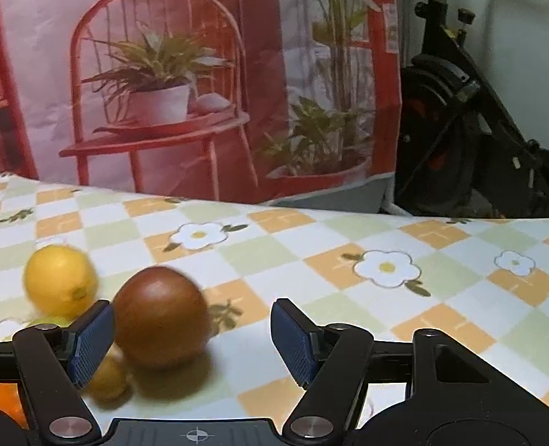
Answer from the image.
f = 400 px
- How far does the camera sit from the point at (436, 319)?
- about 27.2 cm
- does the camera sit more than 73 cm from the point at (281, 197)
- yes
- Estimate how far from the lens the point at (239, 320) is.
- about 28.4 cm
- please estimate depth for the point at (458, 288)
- about 30.1 cm
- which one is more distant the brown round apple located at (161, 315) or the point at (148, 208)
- the point at (148, 208)
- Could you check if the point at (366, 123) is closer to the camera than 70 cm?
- no
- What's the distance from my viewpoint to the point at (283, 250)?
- about 37.1 cm
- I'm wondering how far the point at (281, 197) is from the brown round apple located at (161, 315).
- about 95.2 cm
